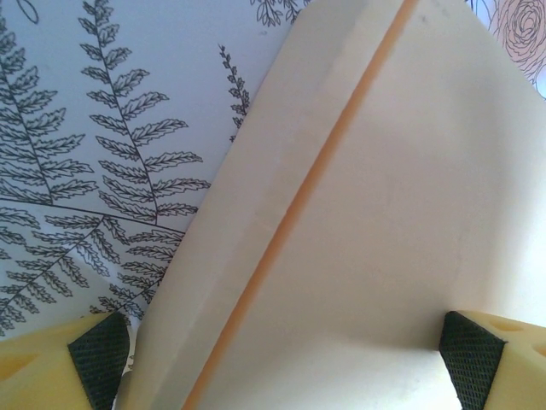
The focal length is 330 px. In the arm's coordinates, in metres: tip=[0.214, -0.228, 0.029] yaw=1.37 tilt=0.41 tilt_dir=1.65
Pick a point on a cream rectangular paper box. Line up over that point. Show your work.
Cream rectangular paper box: pixel (376, 196)
Spot straight below the gripper: (282, 327)
Gap right in the image ≈ 0.019 m
Gap up in the image ≈ 0.040 m
Image right, in the arm's axes = (cos(yaw), sin(yaw)) = (cos(1.37), sin(1.37)) = (0.199, 0.980)
Image up, in the arm's axes = (-sin(yaw), cos(yaw)) = (-0.980, 0.199)
Move = gap right × image right + gap up × image up = 0.019 × (0.199, 0.980) + 0.040 × (-0.980, 0.199) = (-0.035, 0.027) m
Target = tip + move = (0.214, -0.228) + (-0.035, 0.027) = (0.179, -0.201) m
Length of the move = √((-0.035)² + 0.027²) = 0.044 m
Already lined up (within 0.02 m)? 0.044 ≥ 0.02, so no
